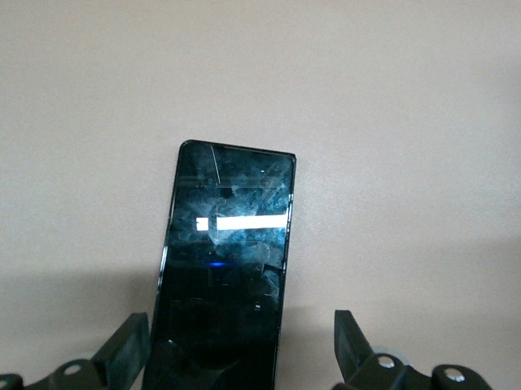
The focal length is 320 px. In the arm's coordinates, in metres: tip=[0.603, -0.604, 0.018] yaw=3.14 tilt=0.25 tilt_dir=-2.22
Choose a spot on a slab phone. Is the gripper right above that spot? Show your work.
Slab phone: at (229, 260)
Spot straight below the gripper: (242, 314)
Offset right in the image ≈ -0.007 m
Offset up in the image ≈ 0.029 m
Image right, in the arm's axes = (cos(yaw), sin(yaw)) = (cos(3.14), sin(3.14)) = (-1.000, 0.002)
Image up, in the arm's axes = (-sin(yaw), cos(yaw)) = (-0.002, -1.000)
Move = offset right · image right + offset up · image up = -0.007 · (-1.000, 0.002) + 0.029 · (-0.002, -1.000) = (0.007, -0.029) m
Target = tip + move = (0.603, -0.604) + (0.007, -0.029) = (0.610, -0.633) m
Length of the move = √(0.007² + (-0.029)²) = 0.030 m
Lined up (within 0.02 m)? 0.030 ≥ 0.02, so no
